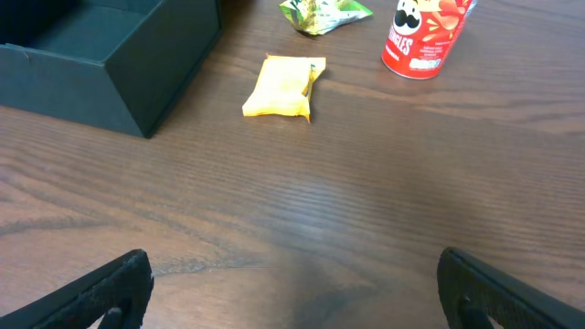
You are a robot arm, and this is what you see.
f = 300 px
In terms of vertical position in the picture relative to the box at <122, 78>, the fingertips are further down.
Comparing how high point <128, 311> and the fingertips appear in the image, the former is lower.
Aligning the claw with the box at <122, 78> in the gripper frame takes 12.1 cm to the left and 3.9 cm up.
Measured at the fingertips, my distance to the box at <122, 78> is 19.4 cm.
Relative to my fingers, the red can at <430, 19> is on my right.
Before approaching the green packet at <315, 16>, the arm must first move 2.8 cm to the right and 8.3 cm up.
